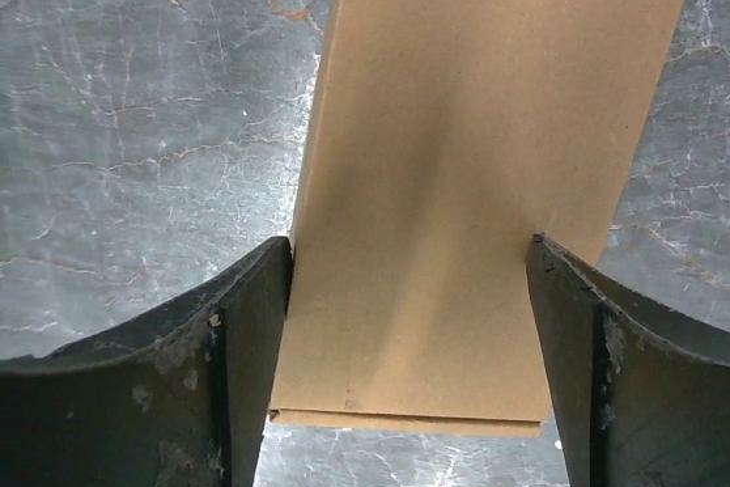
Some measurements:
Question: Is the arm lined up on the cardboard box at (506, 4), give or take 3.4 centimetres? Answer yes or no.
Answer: no

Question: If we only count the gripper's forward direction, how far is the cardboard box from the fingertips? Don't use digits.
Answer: four centimetres

